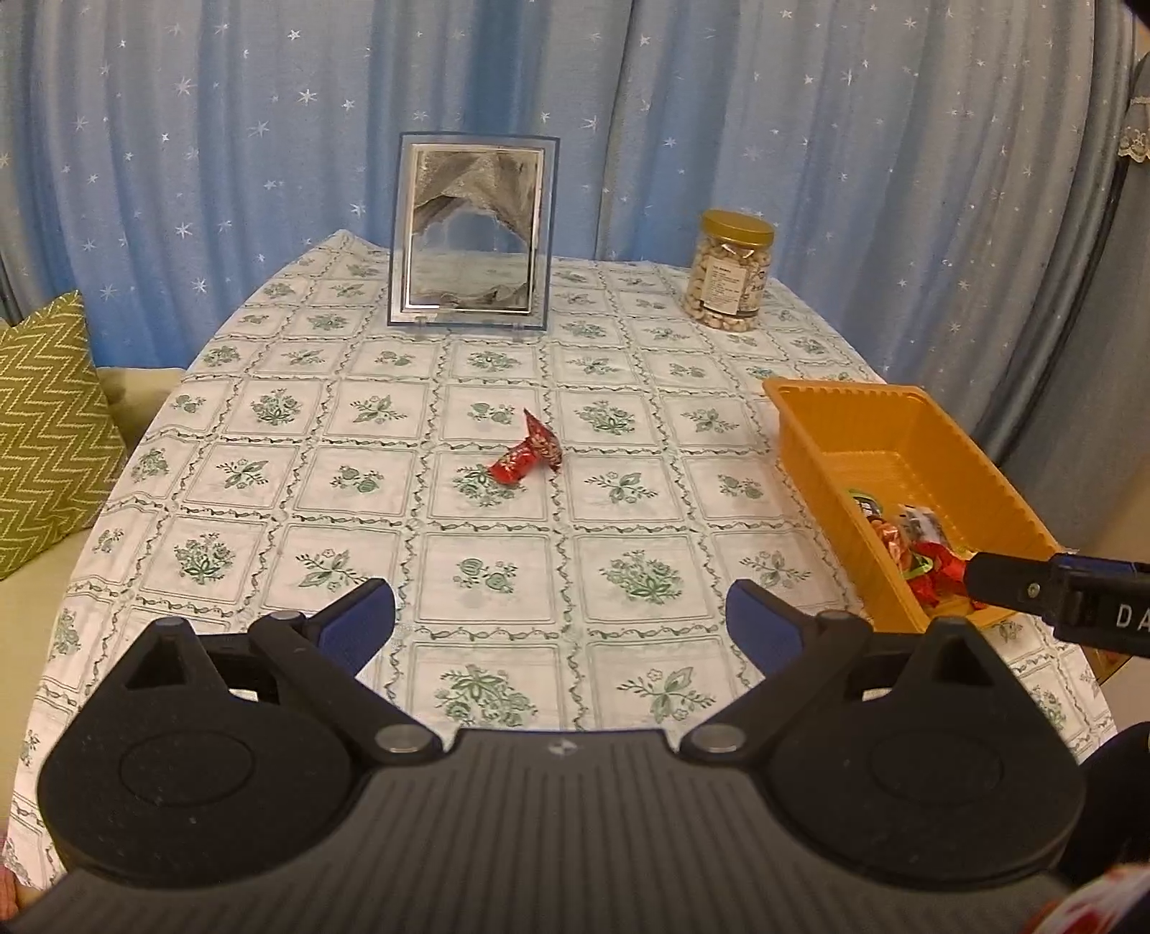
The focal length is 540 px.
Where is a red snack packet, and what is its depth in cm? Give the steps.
Pixel: (521, 458)
Edges: (496, 480), (533, 447)
Span in pixels = √((533 − 496)² + (480 − 447)²) = 50 px
Real span ≈ 3.7 cm
Depth = focal length × real span ÷ span in pixels = 540 × 3.7 ÷ 50 = 40.0 cm
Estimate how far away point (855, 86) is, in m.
0.696
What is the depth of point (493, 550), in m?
0.347
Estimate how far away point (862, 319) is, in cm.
97.0
